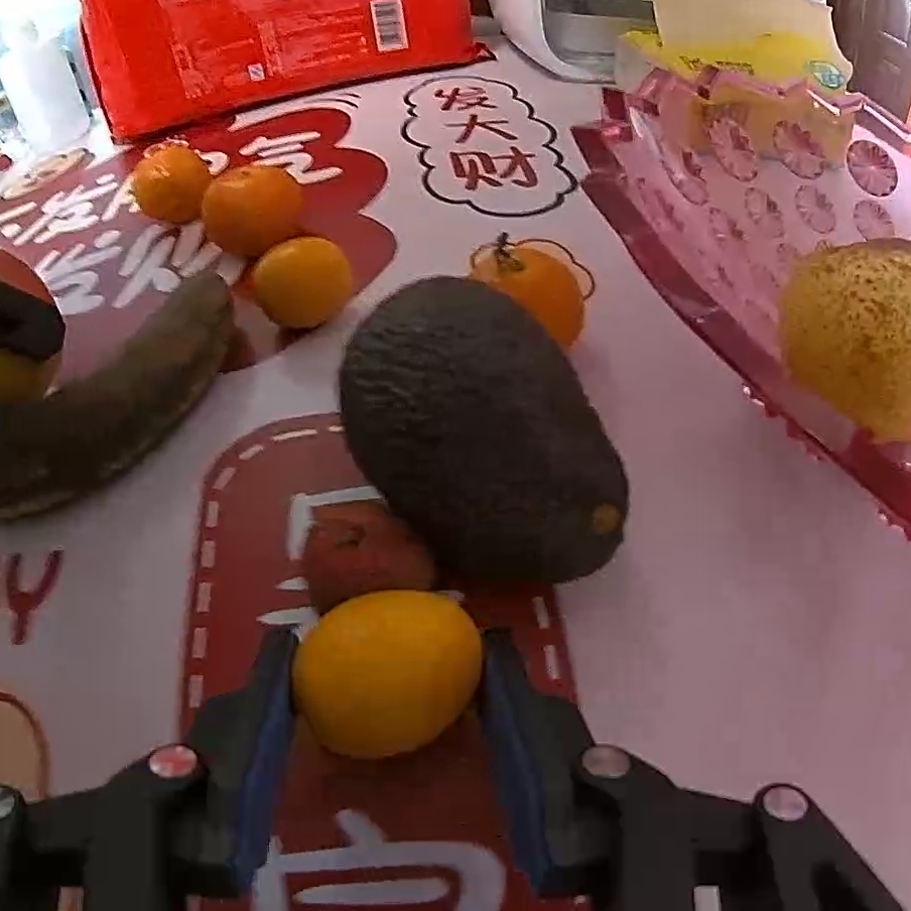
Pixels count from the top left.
If the arm must grab whichever item is horizontally nearer the left edge of the image, which does it take, the avocado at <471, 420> or the red package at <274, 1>?
A. the avocado
B. the red package
Answer: B
Sorting objects by depth in ascending order, with depth measured from the camera, which comes last, the avocado or the red package?
A. the red package
B. the avocado
Answer: A
If pixel rows were numbered from the bottom of the photo upward, which of the red package or the avocado would sit on a higher-numbered row?
A. the red package
B. the avocado
Answer: A
Facing the same way as the lens, would the pink bowl at <723, 174> be off to your right or left?
A. right
B. left
Answer: A
The arm sets a ruler down so it separates the avocado from the red package. Which side of the ruler is the red package on in the image, right or left?
A. left
B. right
Answer: A
Which of the avocado or the red package could the wrist camera touch with a longer straight move?
A. the avocado
B. the red package
Answer: B
